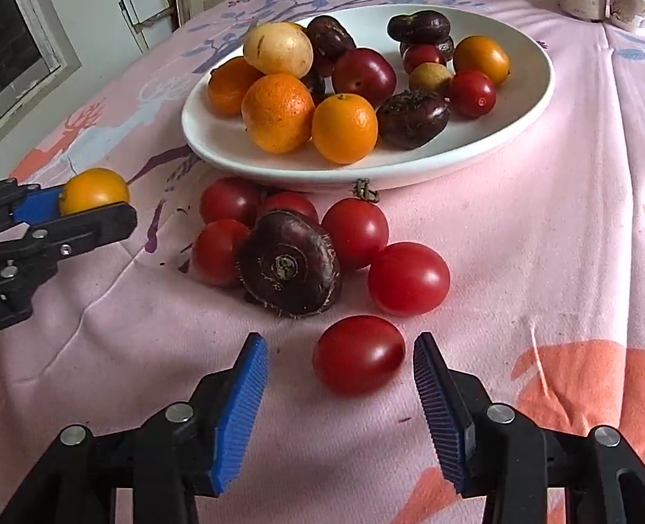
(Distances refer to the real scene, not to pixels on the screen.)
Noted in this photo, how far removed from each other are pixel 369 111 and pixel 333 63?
70 millimetres

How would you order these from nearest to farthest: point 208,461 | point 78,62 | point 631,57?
point 208,461 → point 631,57 → point 78,62

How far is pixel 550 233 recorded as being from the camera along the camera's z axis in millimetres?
151

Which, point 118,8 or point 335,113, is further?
point 118,8

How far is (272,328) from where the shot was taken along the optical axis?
0.16 m

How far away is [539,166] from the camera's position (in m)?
0.18

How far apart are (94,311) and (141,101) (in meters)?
0.28

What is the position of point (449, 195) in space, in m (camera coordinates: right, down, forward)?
(0.065, -0.034, 0.182)

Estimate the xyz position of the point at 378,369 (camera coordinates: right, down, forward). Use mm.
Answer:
(18, 35, 118)

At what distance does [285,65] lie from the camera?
0.628 feet

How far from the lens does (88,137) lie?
346 mm

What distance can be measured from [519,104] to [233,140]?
7.21 inches

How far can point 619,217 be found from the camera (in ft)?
0.47

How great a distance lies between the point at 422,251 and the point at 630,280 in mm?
100

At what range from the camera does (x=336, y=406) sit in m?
0.13

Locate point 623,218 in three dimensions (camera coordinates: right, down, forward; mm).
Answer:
(151, -21, 143)

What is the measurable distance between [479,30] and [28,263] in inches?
13.25

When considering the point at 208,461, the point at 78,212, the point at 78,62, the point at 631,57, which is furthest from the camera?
the point at 78,62

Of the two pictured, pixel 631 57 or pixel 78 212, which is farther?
pixel 631 57

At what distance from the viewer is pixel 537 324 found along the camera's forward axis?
0.421 ft

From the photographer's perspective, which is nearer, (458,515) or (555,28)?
(458,515)

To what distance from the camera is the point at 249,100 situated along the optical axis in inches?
7.58

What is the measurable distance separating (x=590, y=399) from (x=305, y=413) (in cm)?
10.6
